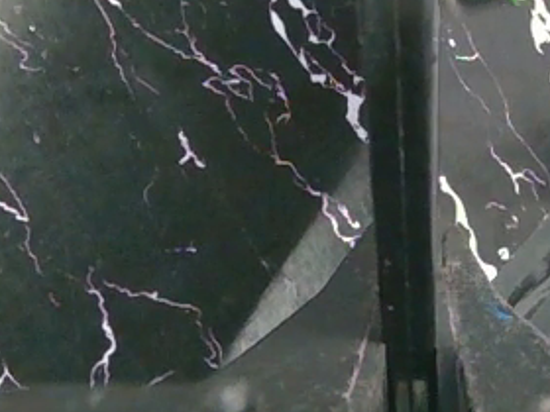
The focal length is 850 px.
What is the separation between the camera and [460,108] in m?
0.403

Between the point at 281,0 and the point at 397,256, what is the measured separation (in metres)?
0.286

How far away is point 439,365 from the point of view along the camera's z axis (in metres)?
0.083

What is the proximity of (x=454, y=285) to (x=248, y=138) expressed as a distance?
235mm

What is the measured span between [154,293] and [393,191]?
241mm

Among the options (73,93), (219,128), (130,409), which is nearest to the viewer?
(130,409)

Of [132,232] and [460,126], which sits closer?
[132,232]

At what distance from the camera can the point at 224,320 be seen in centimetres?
32.4

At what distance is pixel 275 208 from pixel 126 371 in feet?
0.272

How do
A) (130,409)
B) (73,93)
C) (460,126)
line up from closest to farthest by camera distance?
(130,409), (73,93), (460,126)

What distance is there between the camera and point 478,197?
0.403m

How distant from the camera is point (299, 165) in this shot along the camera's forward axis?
13.73 inches

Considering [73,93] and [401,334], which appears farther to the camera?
[73,93]

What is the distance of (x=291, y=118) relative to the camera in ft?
1.148

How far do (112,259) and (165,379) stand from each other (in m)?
0.046

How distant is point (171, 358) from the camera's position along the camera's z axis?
0.312 m

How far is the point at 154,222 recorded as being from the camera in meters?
0.314

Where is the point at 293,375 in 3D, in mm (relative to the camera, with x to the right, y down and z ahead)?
(2, 16, 83)

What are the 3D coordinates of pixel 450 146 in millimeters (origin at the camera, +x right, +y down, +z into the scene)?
(84, -28, 396)

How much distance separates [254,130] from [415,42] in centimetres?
27.3

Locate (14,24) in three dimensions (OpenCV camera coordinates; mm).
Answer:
(-84, -61, 296)

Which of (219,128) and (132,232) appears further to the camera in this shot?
(219,128)

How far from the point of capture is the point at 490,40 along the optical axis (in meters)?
0.419
